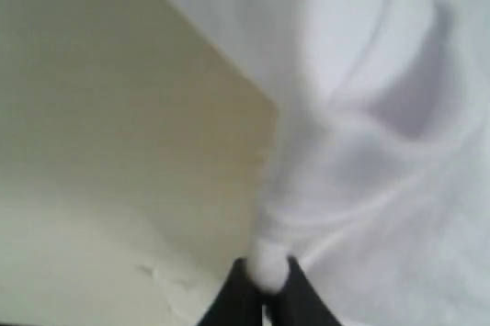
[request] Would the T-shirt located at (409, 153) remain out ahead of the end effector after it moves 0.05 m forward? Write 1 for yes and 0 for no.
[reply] 0
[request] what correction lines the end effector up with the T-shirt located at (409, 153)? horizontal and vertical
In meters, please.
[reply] Right: 0.044 m; up: 0.028 m.
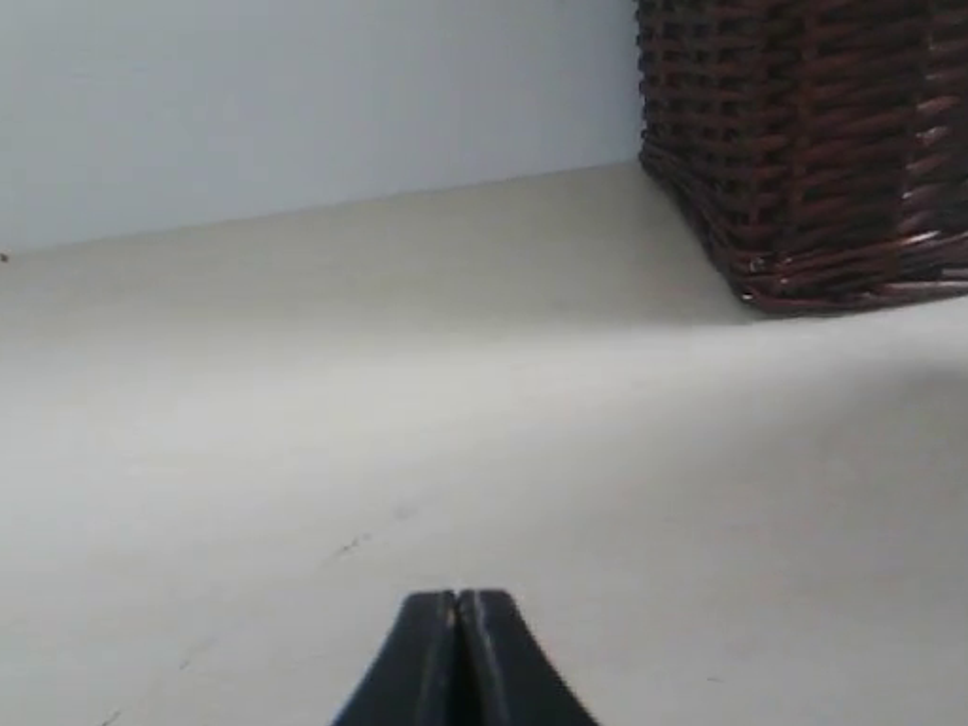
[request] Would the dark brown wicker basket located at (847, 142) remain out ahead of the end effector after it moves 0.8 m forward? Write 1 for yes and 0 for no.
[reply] 0
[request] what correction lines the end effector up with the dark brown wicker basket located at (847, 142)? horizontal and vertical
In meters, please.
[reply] Right: 0.182 m; up: 0.037 m.
